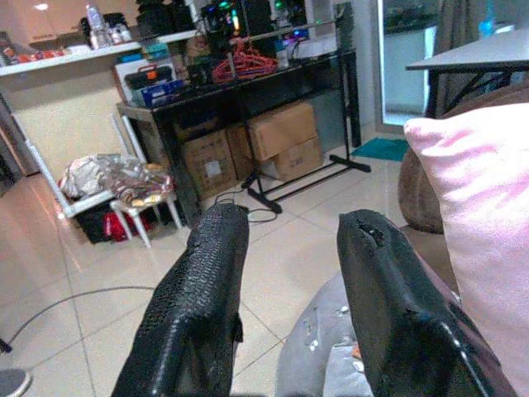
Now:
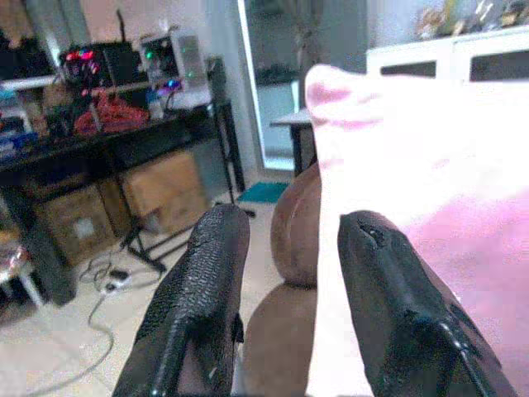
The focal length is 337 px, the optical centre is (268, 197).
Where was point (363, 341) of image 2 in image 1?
on the gripper
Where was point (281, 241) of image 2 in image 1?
[410, 182]
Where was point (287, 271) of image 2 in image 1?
[412, 213]
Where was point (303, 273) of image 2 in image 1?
[431, 216]
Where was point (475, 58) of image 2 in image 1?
out of view
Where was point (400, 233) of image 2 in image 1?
on the gripper
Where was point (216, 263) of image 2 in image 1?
on the gripper
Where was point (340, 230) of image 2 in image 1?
on the gripper
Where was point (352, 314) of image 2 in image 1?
on the gripper
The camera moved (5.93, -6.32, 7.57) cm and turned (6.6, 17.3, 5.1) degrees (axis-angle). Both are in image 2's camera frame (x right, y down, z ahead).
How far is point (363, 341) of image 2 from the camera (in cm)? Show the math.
In image 1: it moves with the camera, so can't triangulate
Depth by eye ≈ 8.1 cm
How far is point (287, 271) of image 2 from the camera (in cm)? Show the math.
In image 1: (412, 213)
Lens distortion: small
Corrected for the turn = (412, 213) rotated by (-6.6, -17.3, -5.1) degrees = (306, 242)
Parallax in y = 242 - 271 = -29 px
Pixels from centre = 242 - 197 = 45 px
Depth = (focal length · move down - pixels from centre · move ahead) / parallax = (337 · (-6.32) - 45 · 7.57) / (-29) = (-2129.84 - 340.65) / (-29) = -2470.49 / (-29) = 85.2 cm
